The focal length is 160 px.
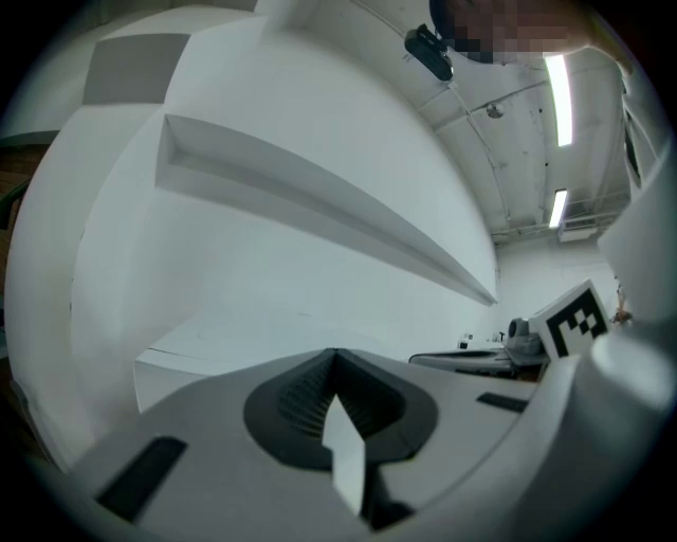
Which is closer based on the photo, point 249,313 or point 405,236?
point 249,313

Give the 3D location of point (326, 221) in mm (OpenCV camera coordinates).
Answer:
(-44, -196, 621)

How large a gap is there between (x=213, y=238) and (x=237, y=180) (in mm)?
214

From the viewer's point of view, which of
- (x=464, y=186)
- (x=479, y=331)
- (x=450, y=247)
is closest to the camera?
(x=450, y=247)

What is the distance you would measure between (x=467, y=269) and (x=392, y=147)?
113.4cm

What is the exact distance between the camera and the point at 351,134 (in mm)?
510

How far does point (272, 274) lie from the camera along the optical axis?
48.6 cm

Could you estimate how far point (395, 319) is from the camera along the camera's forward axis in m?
0.797

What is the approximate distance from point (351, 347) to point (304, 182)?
2.170 feet

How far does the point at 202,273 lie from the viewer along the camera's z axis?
1.217 ft

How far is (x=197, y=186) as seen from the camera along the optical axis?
366 mm

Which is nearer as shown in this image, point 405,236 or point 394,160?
point 394,160

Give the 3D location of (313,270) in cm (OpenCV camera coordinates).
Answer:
(-8.6, -0.1, 56.9)

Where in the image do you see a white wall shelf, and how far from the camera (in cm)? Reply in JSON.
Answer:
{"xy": [317, 201], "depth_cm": 60.4}

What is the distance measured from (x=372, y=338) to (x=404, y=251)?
0.537 metres

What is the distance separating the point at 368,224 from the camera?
29.67 inches

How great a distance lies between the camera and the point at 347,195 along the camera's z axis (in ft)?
1.820

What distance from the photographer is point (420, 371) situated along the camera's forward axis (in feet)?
0.233
